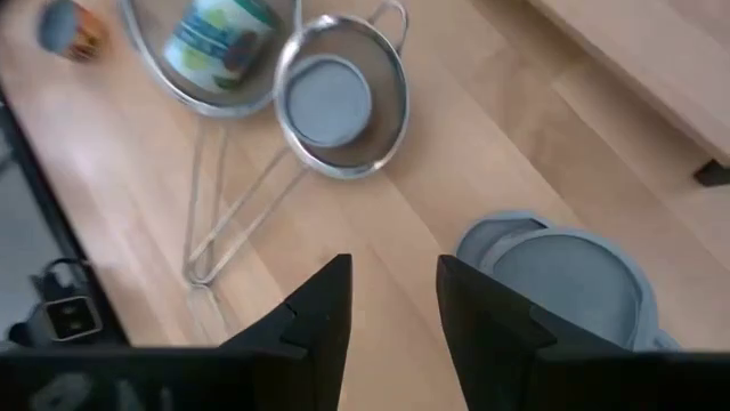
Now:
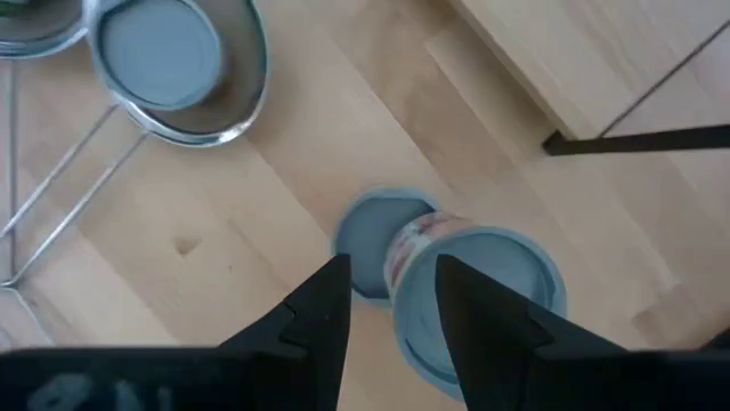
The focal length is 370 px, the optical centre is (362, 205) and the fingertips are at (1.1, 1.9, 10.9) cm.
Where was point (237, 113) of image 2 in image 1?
[378, 151]
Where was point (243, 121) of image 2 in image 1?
[383, 156]
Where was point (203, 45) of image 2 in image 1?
[358, 97]
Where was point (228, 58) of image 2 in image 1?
[375, 107]
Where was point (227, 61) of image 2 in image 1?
[374, 109]
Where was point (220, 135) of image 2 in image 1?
[363, 168]
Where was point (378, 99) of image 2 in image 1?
[505, 136]
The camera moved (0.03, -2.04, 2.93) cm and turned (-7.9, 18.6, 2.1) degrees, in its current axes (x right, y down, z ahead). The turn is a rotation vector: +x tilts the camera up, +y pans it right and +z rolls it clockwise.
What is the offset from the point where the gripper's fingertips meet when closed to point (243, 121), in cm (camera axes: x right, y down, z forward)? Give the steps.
Match in image 1: (383, 156)
Lens distortion: small
Corrected for the turn = (383, 156) rotated by (7.9, -18.6, -2.1) degrees = (256, 101)
Shift in y = 101 - 121 = -20 px
Pixels from centre = 101 - 205 = -104 px
Depth = (focal length * move down - pixels from centre * move ahead) / shift = (370 * (-2.04) - (-104) * 2.93) / (-20) = (-754.8 - (-304.72)) / (-20) = -450.08 / (-20) = 22.5 cm
Right of the camera = (x - centre x) * depth / focal length = (243 - 362) * 22.5 / 370 = -7.2 cm
Down from the camera = (y - centre y) * depth / focal length = (121 - 205) * 22.5 / 370 = -5.1 cm
Offset = (right, down, depth) - fingertips = (-7.2, -5.1, 22.5) - (1.1, 1.9, 10.9) = (-8.3, -7.0, 11.6) cm
Is that point where the fingertips would close? no
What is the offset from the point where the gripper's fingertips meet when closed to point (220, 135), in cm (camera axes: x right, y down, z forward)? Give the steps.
Match in image 1: (363, 168)
Lens distortion: small
Corrected for the turn = (363, 168) rotated by (7.9, -18.6, -2.1) degrees = (234, 114)
Shift in y = 114 - 135 = -21 px
Pixels from centre = 114 - 205 = -91 px
Depth = (focal length * move down - pixels from centre * move ahead) / shift = (370 * (-2.04) - (-91) * 2.93) / (-21) = (-754.8 - (-266.63)) / (-21) = -488.17 / (-21) = 23.2 cm
Right of the camera = (x - centre x) * depth / focal length = (220 - 362) * 23.2 / 370 = -8.9 cm
Down from the camera = (y - centre y) * depth / focal length = (135 - 205) * 23.2 / 370 = -4.4 cm
Offset = (right, down, depth) - fingertips = (-8.9, -4.4, 23.2) - (1.1, 1.9, 10.9) = (-10.0, -6.3, 12.3) cm
Is that point where the fingertips would close? no
